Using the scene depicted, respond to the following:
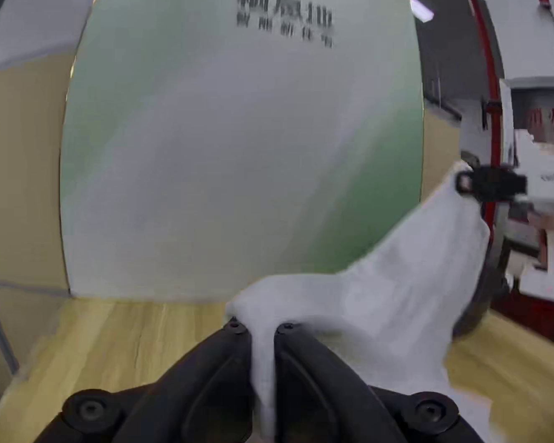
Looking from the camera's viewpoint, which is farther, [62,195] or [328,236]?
[328,236]

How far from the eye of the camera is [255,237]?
0.604 meters

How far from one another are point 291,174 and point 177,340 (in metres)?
0.477

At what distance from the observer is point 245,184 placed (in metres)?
0.571

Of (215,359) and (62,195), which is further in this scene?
(62,195)

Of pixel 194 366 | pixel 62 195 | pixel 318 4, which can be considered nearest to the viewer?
pixel 194 366

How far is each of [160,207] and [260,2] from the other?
635 mm

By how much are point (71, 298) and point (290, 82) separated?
0.834 meters

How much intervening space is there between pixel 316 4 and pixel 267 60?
300 millimetres

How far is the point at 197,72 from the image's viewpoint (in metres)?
0.479

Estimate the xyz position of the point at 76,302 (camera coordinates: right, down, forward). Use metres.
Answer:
(-0.515, 0.221, 0.450)

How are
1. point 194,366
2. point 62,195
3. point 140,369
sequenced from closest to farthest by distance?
point 194,366
point 140,369
point 62,195

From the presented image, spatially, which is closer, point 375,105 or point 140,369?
point 140,369

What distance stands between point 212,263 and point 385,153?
2.012ft

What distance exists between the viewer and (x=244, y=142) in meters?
0.551

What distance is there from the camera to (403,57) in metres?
0.661

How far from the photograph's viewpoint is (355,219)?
0.696 metres

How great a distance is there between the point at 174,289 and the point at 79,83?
0.588 m

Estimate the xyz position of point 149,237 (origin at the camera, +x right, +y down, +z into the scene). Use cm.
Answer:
(-30.4, 4.2, 51.6)

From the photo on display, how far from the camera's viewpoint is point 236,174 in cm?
55.9

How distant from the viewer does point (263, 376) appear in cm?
8.3

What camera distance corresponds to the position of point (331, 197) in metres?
0.655

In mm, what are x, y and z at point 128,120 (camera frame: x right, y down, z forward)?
(-344, -233, 449)
